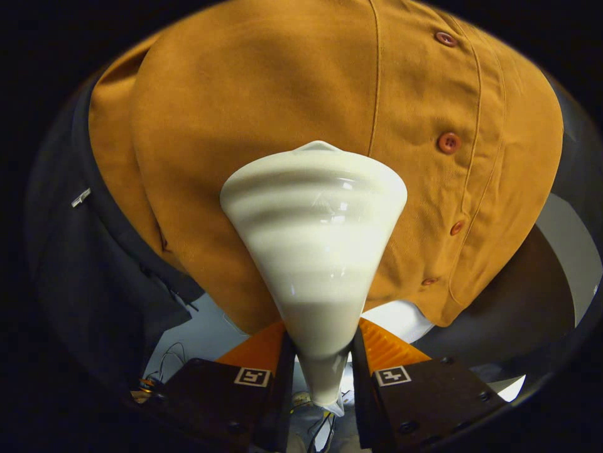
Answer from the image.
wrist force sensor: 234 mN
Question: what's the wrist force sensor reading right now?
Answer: 234 mN

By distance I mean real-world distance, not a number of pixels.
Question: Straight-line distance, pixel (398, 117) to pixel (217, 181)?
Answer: 10.3 centimeters

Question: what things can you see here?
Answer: a mustard-orange buttoned garment, a glossy cream cone-shaped object, dark fabric, some wires and a gripper with orange fingers.

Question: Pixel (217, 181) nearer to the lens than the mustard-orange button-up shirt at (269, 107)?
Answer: nope

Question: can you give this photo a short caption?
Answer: gripper holding a glossy cream object by a shirt

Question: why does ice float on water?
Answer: water expands as it freezes, so ice is less dense than liquid water.

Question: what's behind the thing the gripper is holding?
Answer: mustard-orange fabric with buttons

